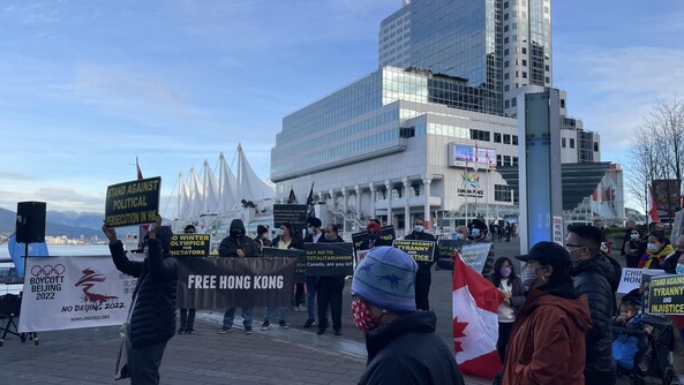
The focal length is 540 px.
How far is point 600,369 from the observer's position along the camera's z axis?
12.4 feet

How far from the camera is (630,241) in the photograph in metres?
13.4

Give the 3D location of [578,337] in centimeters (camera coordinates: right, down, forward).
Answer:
(136, 84, 315)

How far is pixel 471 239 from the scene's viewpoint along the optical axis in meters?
11.4

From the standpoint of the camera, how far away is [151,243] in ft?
15.1

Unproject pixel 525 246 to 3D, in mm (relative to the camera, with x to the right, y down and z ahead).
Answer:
(3095, 906, 9217)

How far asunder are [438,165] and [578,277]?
239 ft

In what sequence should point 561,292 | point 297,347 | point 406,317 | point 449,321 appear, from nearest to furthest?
1. point 406,317
2. point 561,292
3. point 297,347
4. point 449,321

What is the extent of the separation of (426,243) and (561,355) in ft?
22.0

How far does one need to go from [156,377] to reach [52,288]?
225 inches

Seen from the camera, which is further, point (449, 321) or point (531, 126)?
point (449, 321)

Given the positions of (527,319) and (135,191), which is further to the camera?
(135,191)

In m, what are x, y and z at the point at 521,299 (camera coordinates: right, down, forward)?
(2.31, 1.37, 7.01)

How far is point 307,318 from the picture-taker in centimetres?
1195

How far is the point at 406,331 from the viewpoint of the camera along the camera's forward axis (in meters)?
1.98

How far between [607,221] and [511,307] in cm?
6043

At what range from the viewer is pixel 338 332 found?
10031mm

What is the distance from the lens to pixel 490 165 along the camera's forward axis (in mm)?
78669

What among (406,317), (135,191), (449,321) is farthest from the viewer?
(449,321)

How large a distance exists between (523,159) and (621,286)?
3087 mm

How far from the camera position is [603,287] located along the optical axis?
12.8 feet

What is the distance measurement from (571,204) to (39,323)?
31.1 ft

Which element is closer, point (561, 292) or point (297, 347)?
point (561, 292)
